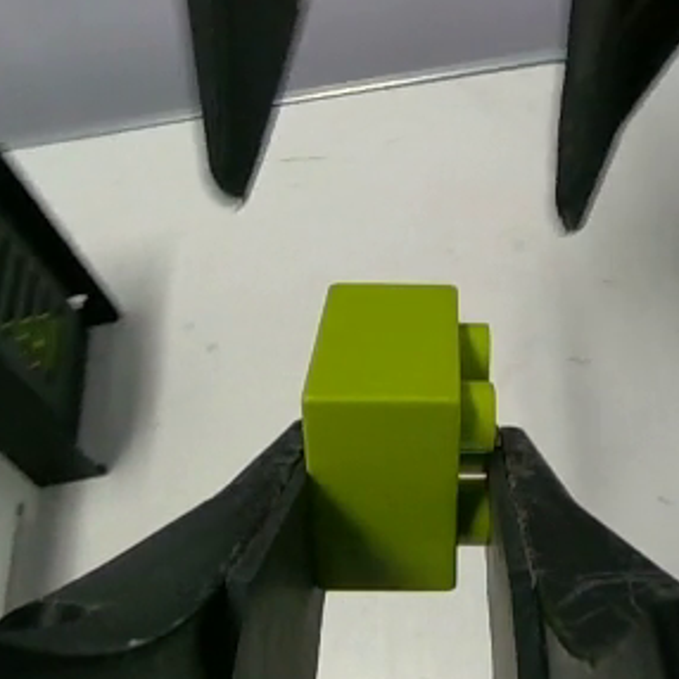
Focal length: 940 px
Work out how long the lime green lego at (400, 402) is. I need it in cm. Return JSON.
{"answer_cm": 4.3}
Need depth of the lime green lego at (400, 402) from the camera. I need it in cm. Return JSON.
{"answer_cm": 11.4}
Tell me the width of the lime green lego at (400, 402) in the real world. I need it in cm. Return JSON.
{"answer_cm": 2.5}
